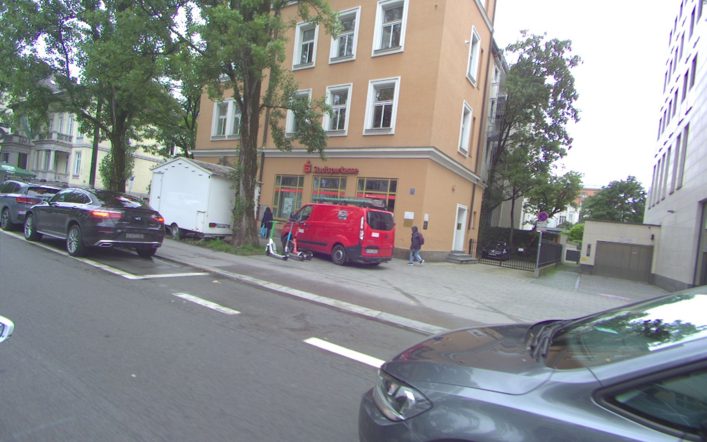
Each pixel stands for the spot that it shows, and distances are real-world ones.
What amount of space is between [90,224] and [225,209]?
19.0ft

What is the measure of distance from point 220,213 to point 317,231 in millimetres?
3903

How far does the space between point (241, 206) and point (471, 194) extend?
14.0 metres

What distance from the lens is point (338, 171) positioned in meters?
18.5

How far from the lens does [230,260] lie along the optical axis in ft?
34.4

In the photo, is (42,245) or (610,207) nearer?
(42,245)

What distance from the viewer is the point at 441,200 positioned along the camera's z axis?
17656 millimetres

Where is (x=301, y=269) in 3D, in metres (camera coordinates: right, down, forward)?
(-1.55, 1.06, 10.39)

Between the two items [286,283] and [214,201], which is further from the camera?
[214,201]

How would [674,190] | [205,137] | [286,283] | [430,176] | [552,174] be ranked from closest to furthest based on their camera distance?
[286,283], [430,176], [674,190], [205,137], [552,174]

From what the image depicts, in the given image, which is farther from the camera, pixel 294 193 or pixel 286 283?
pixel 294 193

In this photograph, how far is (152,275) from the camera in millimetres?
7573

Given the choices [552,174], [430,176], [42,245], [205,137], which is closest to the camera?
[42,245]

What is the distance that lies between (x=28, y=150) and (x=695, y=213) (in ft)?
201

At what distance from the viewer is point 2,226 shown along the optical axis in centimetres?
1152

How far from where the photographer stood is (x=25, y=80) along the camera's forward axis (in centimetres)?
1622

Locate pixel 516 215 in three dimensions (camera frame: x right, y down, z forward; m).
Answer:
(17.34, -1.59, 39.06)

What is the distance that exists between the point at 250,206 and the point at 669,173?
25.5 meters

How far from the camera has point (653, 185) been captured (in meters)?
27.6

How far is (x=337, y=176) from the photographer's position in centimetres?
1876

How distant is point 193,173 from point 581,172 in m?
30.3

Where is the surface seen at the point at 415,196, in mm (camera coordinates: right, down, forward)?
(2728, -1501, 16307)

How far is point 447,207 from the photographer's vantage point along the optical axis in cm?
1847
